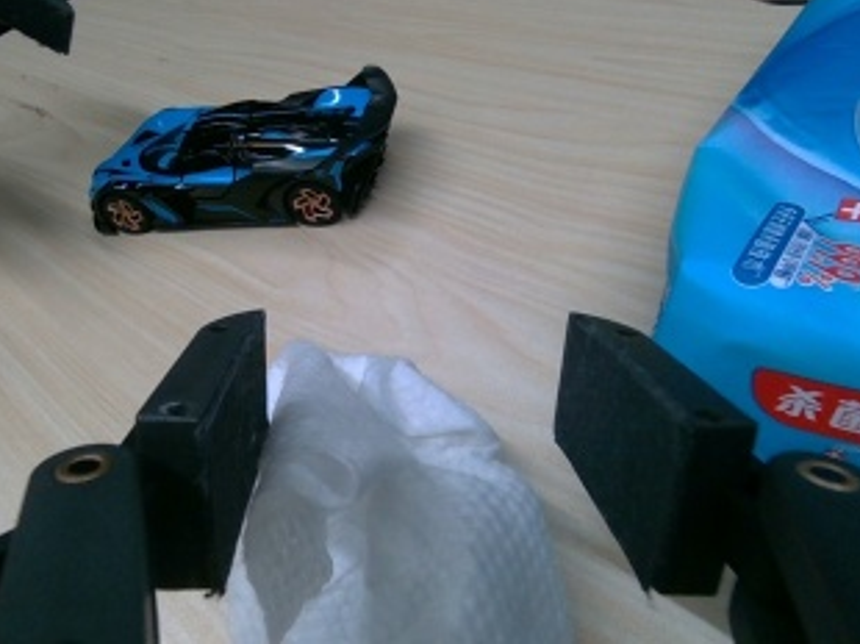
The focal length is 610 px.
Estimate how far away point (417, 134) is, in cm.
28.0
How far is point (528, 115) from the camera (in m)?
0.270
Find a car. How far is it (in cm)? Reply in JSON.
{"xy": [251, 162], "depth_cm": 24.5}
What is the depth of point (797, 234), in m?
0.122
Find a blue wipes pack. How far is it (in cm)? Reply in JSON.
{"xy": [803, 317], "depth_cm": 10.7}
